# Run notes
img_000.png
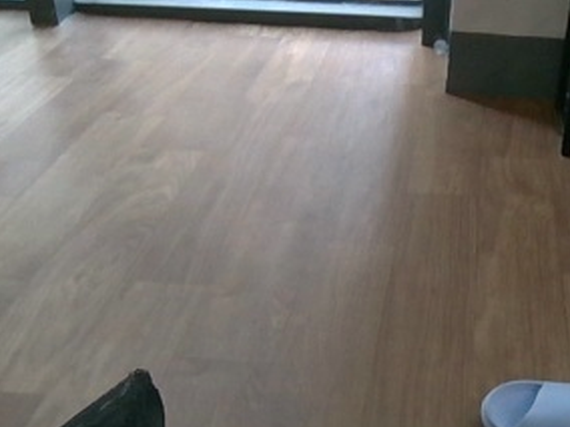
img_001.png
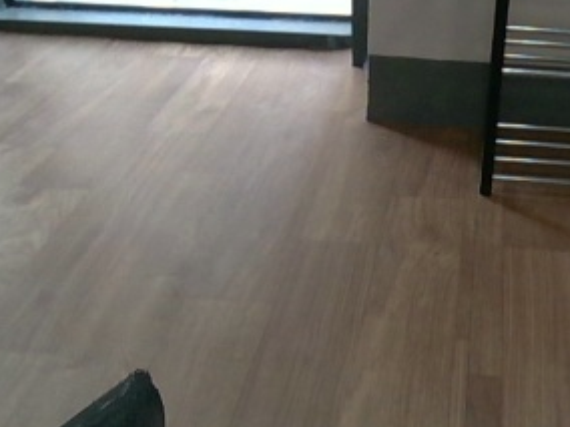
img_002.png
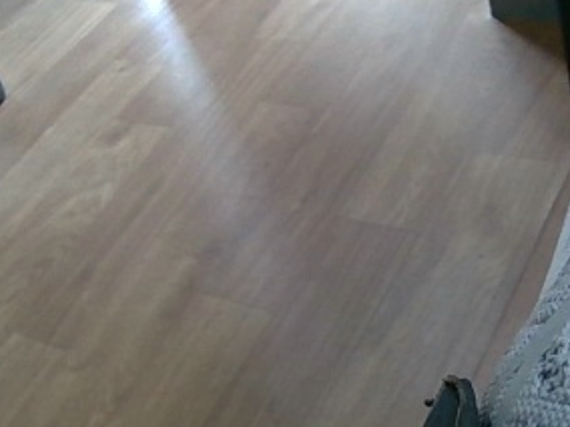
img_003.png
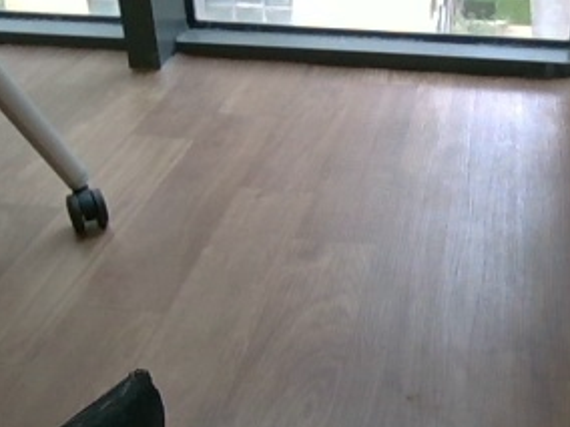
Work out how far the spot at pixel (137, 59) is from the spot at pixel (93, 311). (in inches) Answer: 31.6 inches.
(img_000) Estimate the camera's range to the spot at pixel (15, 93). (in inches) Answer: 60.9 inches.
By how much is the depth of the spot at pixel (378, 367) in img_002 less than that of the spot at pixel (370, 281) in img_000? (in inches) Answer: 7.2 inches.
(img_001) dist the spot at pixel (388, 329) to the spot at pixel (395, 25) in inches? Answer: 21.1 inches.
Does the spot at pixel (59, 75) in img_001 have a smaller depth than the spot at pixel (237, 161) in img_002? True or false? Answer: False.
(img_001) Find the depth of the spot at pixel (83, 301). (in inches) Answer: 38.8 inches.
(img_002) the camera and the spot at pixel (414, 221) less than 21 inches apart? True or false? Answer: False.
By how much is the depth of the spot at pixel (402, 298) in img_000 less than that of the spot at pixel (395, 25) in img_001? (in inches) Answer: 11.9 inches.
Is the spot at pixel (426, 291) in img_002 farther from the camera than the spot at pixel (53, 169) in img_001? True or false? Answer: False.
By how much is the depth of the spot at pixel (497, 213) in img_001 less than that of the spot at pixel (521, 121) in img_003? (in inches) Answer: 8.5 inches.
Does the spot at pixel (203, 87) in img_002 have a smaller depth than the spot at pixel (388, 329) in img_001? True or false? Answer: False.
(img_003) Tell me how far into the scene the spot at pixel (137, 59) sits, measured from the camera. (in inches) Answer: 62.1 inches.
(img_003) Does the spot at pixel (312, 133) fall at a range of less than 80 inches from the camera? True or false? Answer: True.
